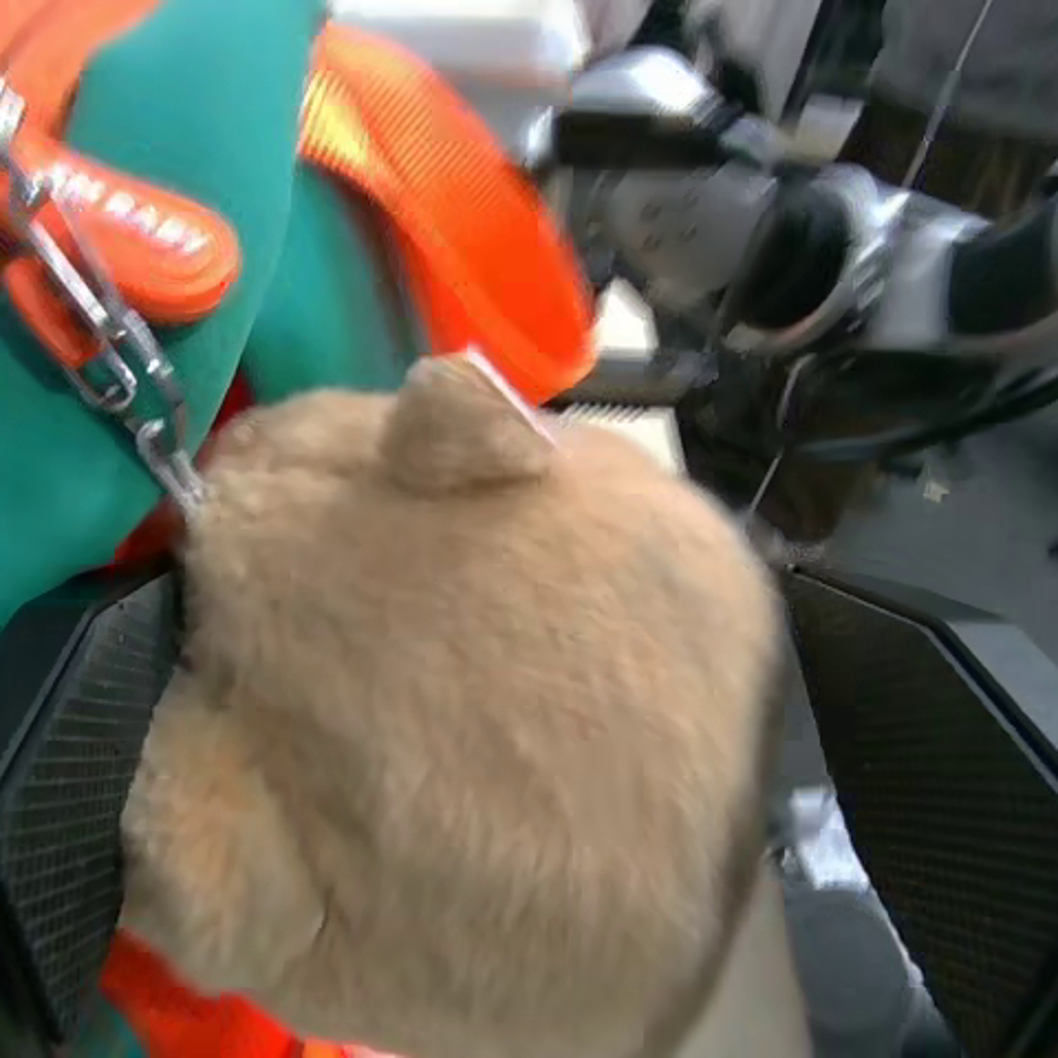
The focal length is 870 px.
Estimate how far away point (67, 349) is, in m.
0.078
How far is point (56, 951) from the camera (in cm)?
6.6
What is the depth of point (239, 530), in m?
0.090
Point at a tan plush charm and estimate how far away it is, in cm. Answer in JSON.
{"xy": [444, 814], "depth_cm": 7.7}
